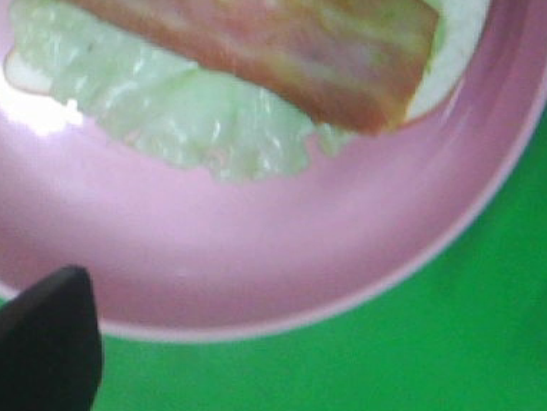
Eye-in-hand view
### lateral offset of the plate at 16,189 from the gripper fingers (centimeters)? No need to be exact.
left 10

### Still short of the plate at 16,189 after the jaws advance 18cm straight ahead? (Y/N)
N

